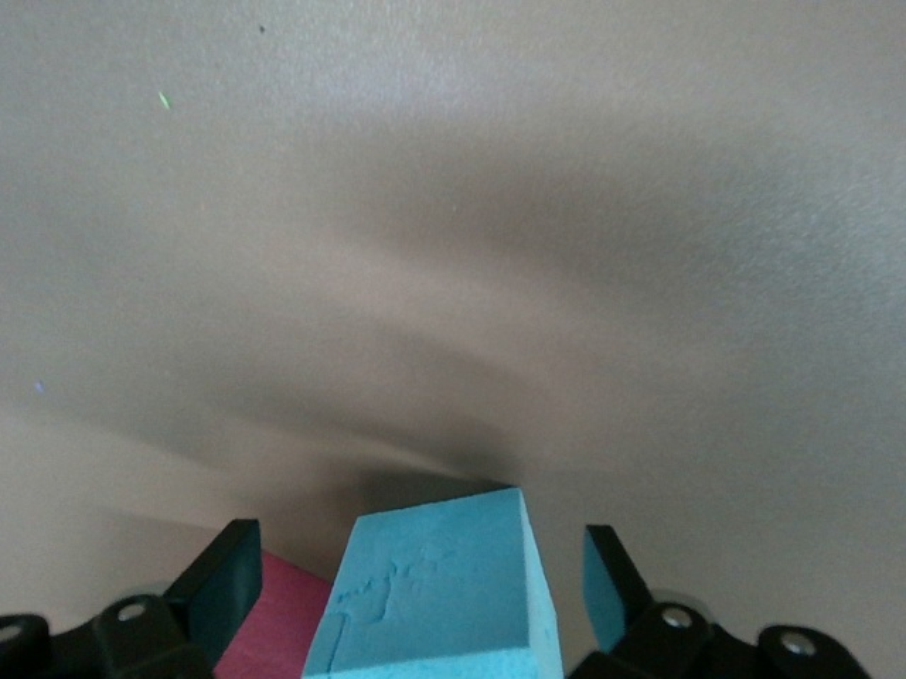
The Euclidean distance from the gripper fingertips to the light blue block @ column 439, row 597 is 1.7 centimeters.
